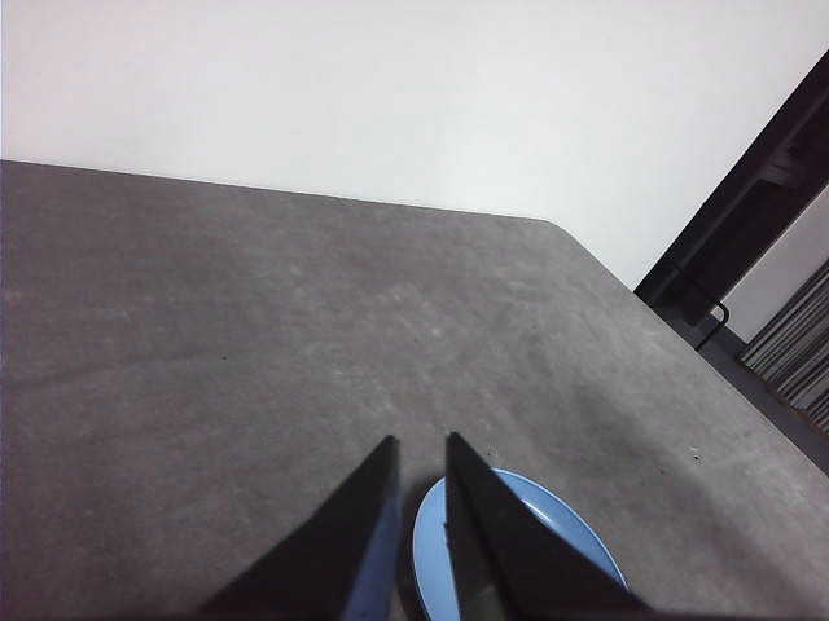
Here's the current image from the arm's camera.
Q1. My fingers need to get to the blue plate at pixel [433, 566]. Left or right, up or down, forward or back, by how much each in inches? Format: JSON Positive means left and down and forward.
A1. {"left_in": -0.2, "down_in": 10.2, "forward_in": 9.4}

